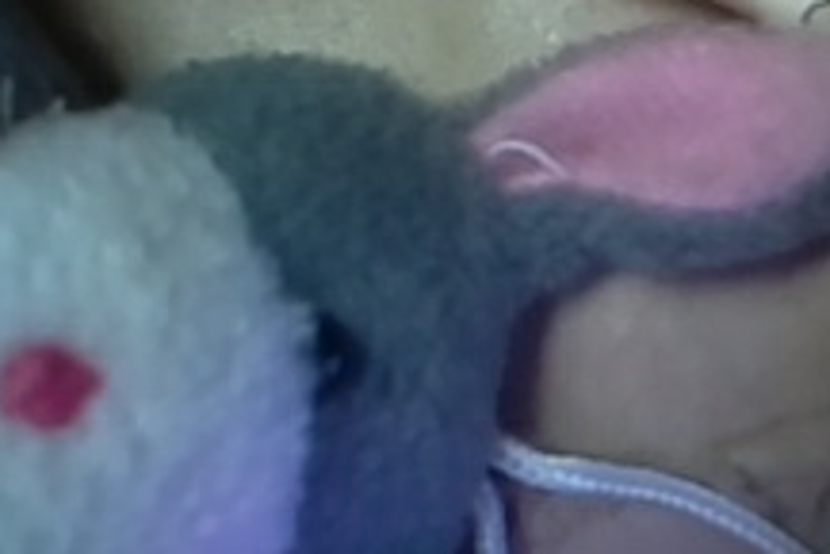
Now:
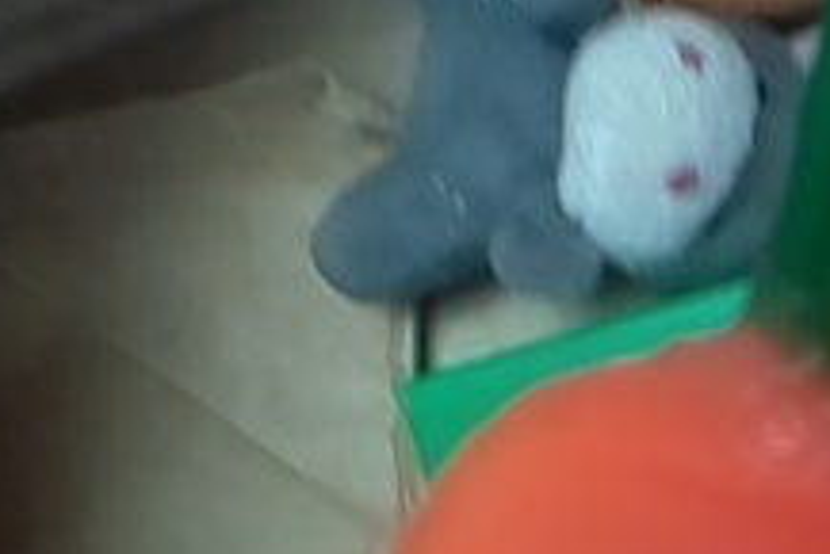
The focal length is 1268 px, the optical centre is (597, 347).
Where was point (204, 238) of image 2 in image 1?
out of view
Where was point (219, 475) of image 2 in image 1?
out of view
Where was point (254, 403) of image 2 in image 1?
out of view
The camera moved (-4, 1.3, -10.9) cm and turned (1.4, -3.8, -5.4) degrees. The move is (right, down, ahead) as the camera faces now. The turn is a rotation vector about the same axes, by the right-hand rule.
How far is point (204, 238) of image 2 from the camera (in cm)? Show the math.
In image 1: out of view, so can't triangulate
Estimated depth ≈ 19.5 cm
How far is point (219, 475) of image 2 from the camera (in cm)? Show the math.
In image 1: out of view, so can't triangulate
Estimated depth ≈ 19.6 cm
